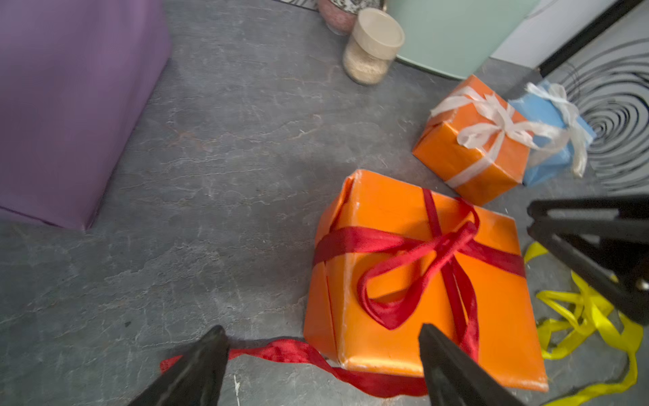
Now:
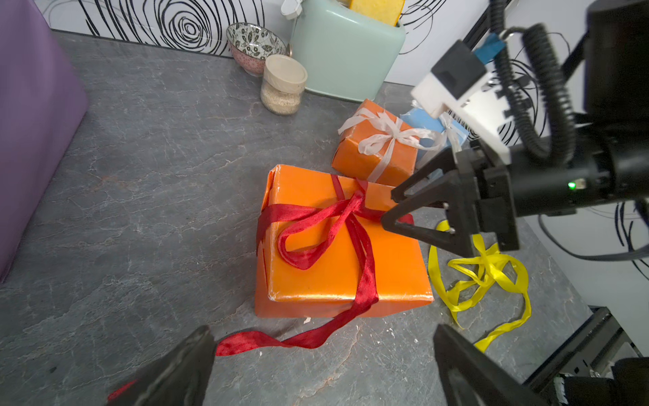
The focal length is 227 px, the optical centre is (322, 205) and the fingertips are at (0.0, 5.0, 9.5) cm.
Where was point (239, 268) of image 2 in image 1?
[305, 255]
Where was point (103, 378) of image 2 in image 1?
[170, 343]
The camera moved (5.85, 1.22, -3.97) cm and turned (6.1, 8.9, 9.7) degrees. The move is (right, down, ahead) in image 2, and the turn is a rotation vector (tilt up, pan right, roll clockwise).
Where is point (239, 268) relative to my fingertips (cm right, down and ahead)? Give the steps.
Same point in image 1: (305, 255)
Lens distortion: small
With the camera's turn undone = (305, 255) rotated by (-6.1, -8.9, -9.7) degrees = (279, 288)
Disparity in x = 279 - 239 = 40 px
Pixels from centre = 279 - 322 = -43 px
Depth = (focal length * move right - pixels from centre * move ahead) / disparity = (227 * 5.85 - (-43) * (-3.97)) / 40 = (1327.95 - 170.71) / 40 = 1157.24 / 40 = 28.9 cm
Right of the camera ≈ -10.5 cm
Down from the camera ≈ 7.6 cm
From the fingertips = (right, down, depth) - fingertips = (-10.5, 7.6, 28.9) - (0.0, 5.0, 9.5) = (-10.5, 2.6, 19.4) cm
Between the fingers? no
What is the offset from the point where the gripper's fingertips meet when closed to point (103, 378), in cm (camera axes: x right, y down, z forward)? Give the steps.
Same point in image 1: (170, 343)
Lens distortion: small
With the camera's turn undone = (170, 343) rotated by (-6.1, -8.9, -9.7) degrees = (130, 433)
Disparity in y = 433 - 378 = 55 px
Pixels from centre = 433 - 205 = 228 px
Depth = (focal length * move down - pixels from centre * move ahead) / disparity = (227 * 1.22 - 228 * (-3.97)) / 55 = (276.94 - (-905.16)) / 55 = 1182.1 / 55 = 21.5 cm
Right of the camera ≈ -20.8 cm
Down from the camera ≈ 15.4 cm
From the fingertips = (right, down, depth) - fingertips = (-20.8, 15.4, 21.5) - (0.0, 5.0, 9.5) = (-20.8, 10.4, 12.0) cm
Between the fingers? no
